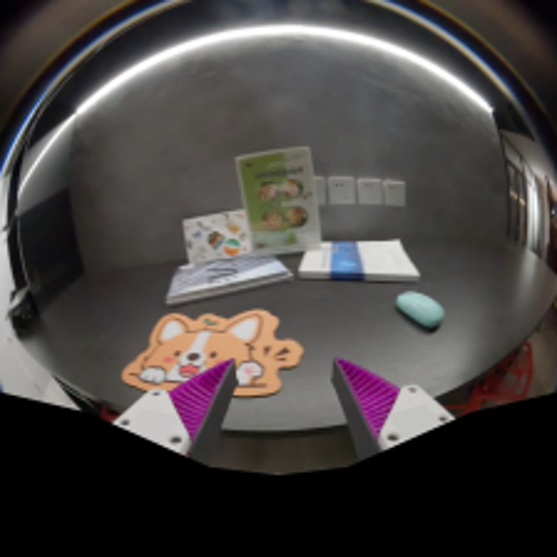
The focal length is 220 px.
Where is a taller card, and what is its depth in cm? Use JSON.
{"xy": [279, 197], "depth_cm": 59.4}
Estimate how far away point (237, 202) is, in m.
0.673
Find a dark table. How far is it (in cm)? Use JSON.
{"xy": [374, 336], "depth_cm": 31.1}
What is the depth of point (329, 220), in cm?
69.2
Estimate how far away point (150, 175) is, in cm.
62.0
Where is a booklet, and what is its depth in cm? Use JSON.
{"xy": [361, 259], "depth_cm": 53.8}
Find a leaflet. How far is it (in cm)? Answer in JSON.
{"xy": [220, 237], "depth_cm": 67.8}
